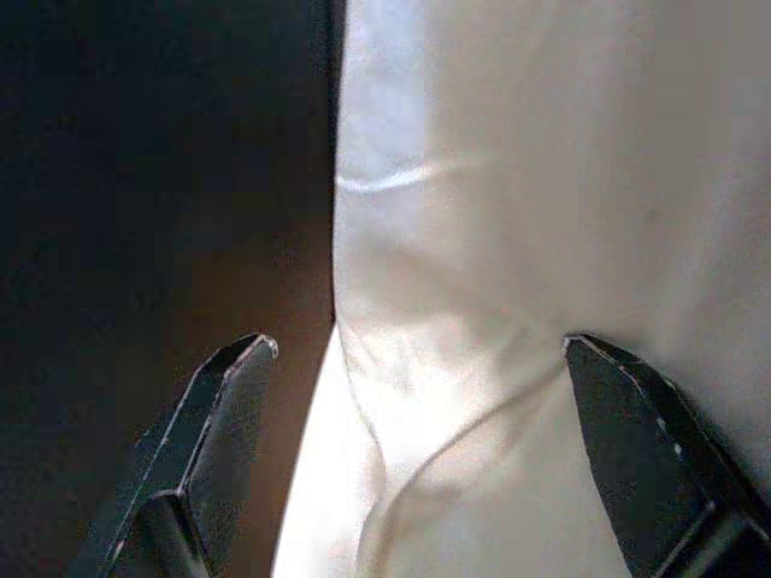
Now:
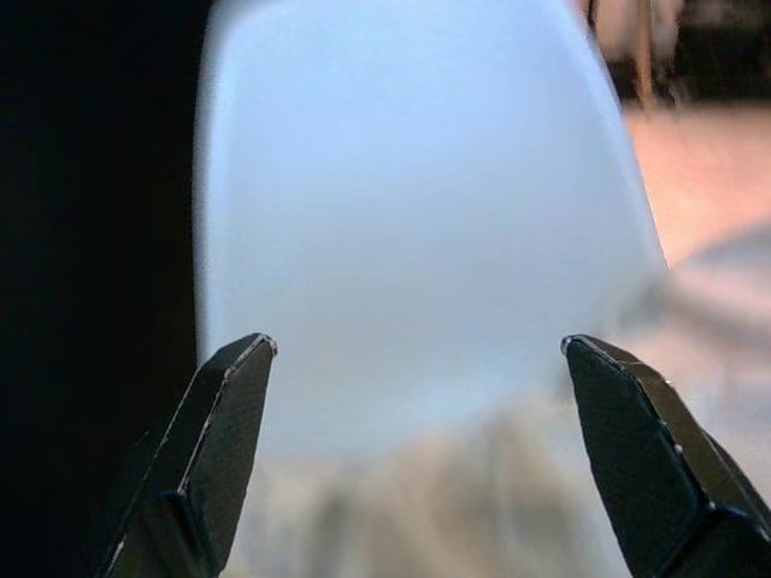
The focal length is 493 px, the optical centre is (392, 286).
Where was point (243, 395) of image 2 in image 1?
on the gripper
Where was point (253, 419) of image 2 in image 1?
on the gripper
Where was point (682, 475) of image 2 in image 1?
on the gripper
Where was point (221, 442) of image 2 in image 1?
on the gripper
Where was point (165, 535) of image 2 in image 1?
on the gripper
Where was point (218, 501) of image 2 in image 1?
on the gripper
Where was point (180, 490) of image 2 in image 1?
on the gripper
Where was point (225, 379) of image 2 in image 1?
on the gripper
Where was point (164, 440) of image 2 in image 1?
on the gripper
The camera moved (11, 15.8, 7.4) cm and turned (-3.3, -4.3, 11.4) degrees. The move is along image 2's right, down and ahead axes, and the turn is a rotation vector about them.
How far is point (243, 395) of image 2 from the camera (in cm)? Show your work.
In image 1: it moves with the camera, so can't triangulate
Depth by eye ~ 9.1 cm
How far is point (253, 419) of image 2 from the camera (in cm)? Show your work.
In image 1: it moves with the camera, so can't triangulate
Depth by eye ~ 10.0 cm
